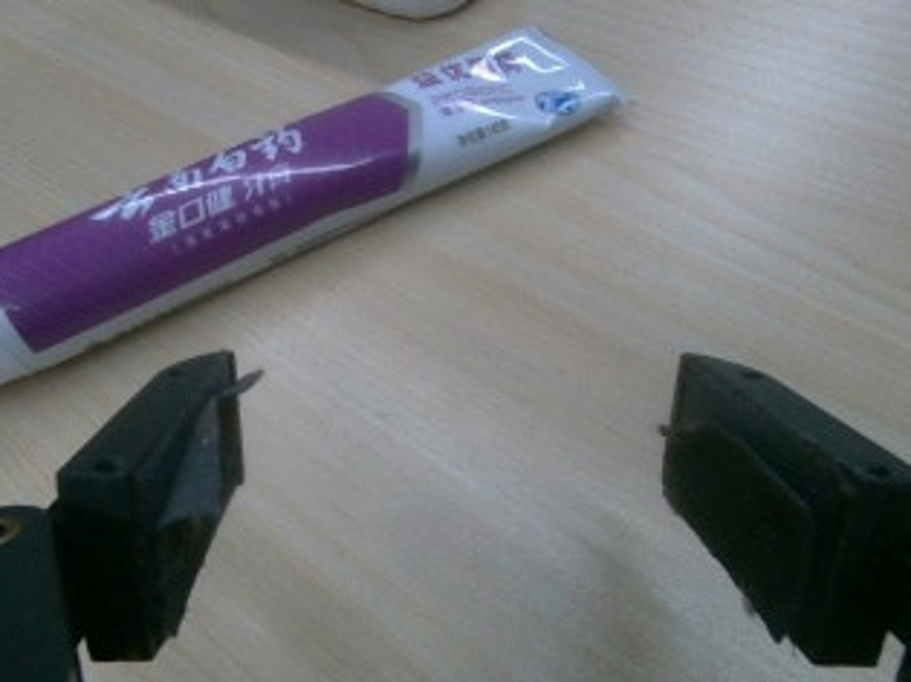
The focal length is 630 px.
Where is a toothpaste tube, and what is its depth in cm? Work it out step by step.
Location: (143, 252)
Edge pixels: (225, 151), (275, 262)
Size in pixels = √((275 - 225)² + (262 - 151)²) = 122 px
Real size ≈ 3.0 cm
Distance = focal length × real size / size in pixels = 630 × 3.0 / 122 = 15.5 cm
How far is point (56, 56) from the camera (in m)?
0.245
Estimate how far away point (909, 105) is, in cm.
18.0
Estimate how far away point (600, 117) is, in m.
0.191
